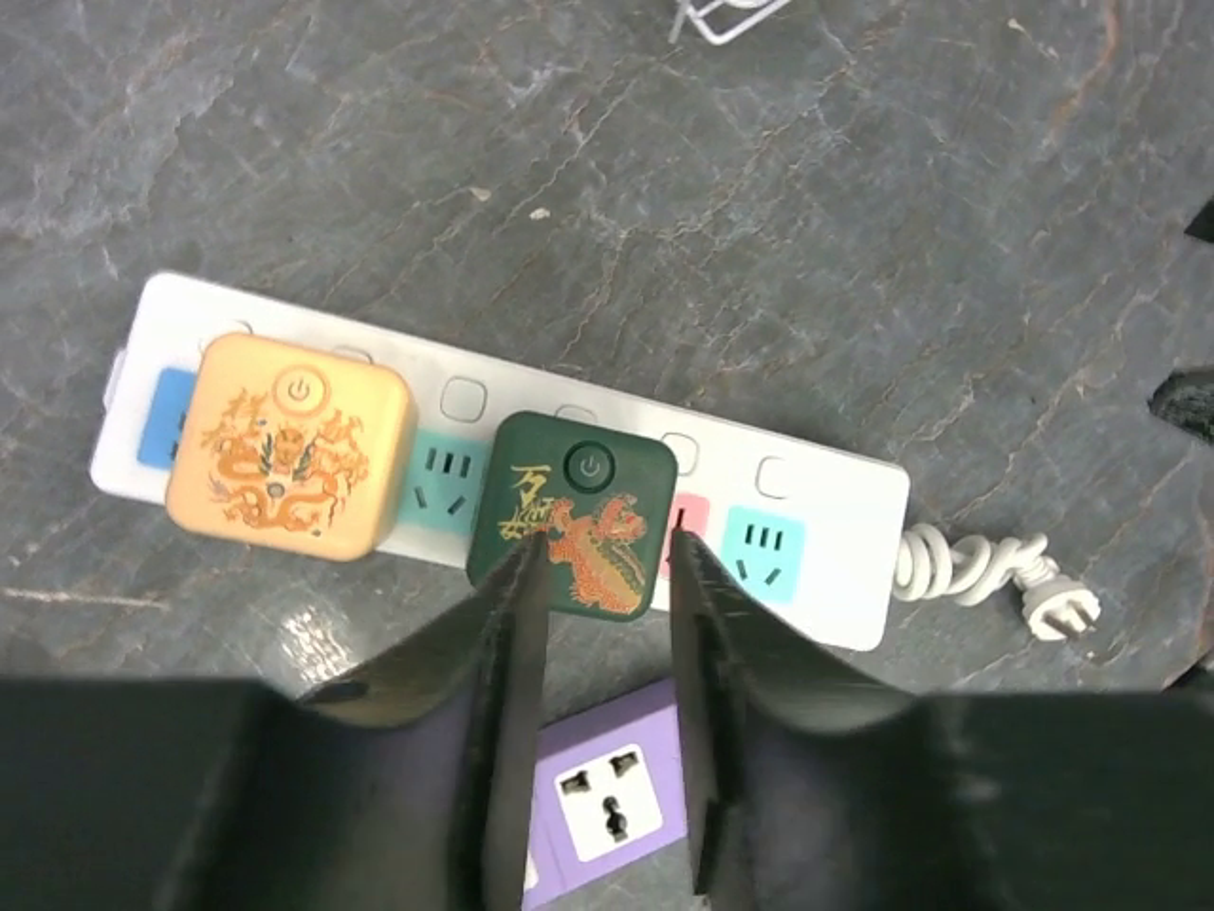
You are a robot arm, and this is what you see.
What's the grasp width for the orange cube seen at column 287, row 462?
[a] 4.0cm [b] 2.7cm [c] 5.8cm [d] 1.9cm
c
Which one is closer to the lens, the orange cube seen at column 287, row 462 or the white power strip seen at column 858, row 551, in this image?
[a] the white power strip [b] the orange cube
b
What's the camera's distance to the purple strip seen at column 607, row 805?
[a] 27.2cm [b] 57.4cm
a
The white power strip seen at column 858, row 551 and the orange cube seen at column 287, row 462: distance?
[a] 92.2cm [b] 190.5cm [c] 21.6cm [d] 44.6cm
c
